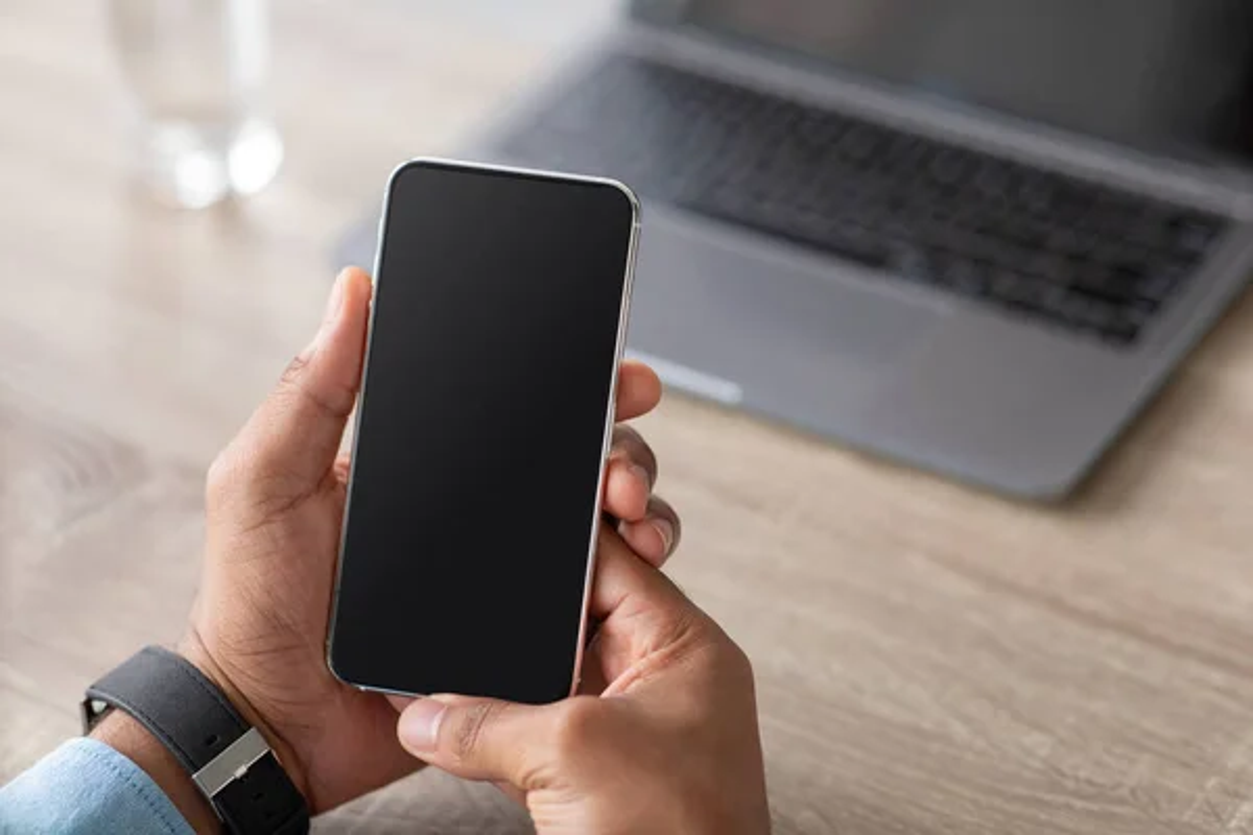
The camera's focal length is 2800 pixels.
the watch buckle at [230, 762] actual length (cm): 2.3
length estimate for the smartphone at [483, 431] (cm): 14.3
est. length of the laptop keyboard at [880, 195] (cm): 23.6
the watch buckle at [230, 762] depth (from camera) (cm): 77.6
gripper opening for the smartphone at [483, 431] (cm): 6.9
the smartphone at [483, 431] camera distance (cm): 76.8
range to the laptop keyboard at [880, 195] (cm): 100.2
